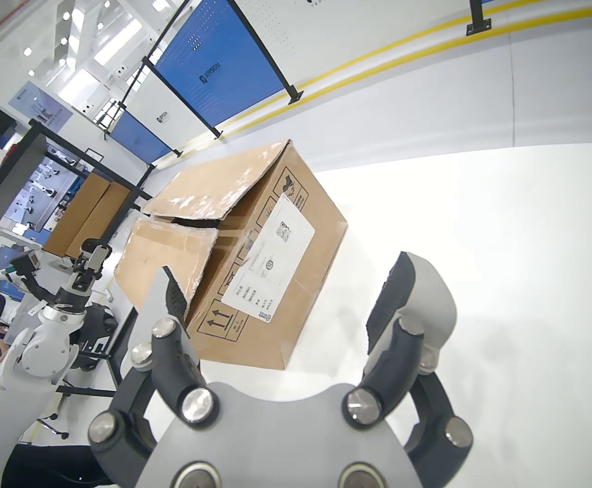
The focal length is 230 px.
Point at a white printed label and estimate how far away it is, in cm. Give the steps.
Location: (257, 287)
Opposite edges: (244, 312), (297, 208)
Span in the image = sqrt((297 - 244)^2 + (312 - 208)^2) = 117 px
True span ≈ 12.5 cm
Depth = focal length * true span / span in the image = 230 * 12.5 / 117 = 24.6 cm
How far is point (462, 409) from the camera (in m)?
0.185
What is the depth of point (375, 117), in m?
1.427
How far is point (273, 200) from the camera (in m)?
0.228
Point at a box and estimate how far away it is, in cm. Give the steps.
Location: (95, 204)
Opposite edges: (61, 256), (109, 182)
Span in the image = sqrt((109 - 61)^2 + (256 - 182)^2) = 88 px
True span ≈ 27.4 cm
Depth = focal length * true span / span in the image = 230 * 27.4 / 88 = 71.6 cm
